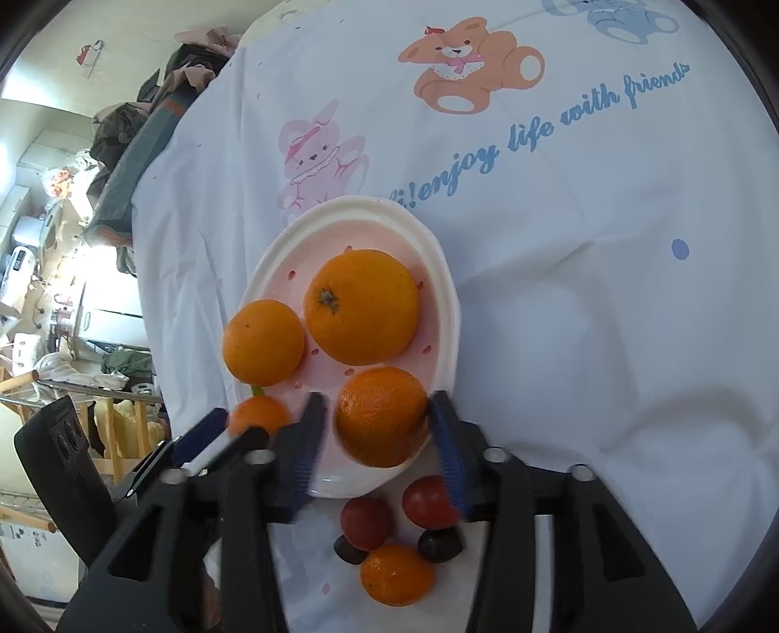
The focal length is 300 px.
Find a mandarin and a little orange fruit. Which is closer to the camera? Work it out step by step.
Mandarin: pixel (382, 405), depth: about 10.6 cm
Little orange fruit: pixel (361, 304), depth: about 14.1 cm
Depths: 10.6 < 14.1
Closer: mandarin
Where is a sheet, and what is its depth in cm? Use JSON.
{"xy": [588, 157], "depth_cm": 11.0}
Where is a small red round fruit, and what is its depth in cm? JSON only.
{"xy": [426, 499], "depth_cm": 12.7}
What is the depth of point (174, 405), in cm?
31.9
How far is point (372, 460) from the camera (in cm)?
11.0
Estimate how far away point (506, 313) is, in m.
0.134
